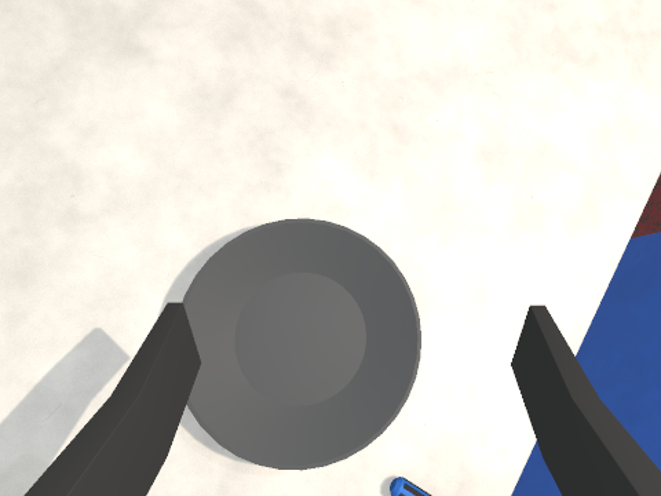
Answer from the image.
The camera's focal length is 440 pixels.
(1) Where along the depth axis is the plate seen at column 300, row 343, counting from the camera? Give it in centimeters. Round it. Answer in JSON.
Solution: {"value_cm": 33}
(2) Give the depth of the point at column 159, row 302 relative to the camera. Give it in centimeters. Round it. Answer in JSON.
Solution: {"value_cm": 33}
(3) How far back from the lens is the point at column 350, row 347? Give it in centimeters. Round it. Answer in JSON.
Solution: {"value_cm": 34}
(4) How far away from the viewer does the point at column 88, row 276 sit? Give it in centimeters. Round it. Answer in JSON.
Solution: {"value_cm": 33}
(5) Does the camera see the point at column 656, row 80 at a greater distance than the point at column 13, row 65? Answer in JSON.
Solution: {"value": true}
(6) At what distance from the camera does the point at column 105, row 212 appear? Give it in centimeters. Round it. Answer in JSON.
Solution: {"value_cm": 33}
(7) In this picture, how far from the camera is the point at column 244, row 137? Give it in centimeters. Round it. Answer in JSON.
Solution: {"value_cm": 36}
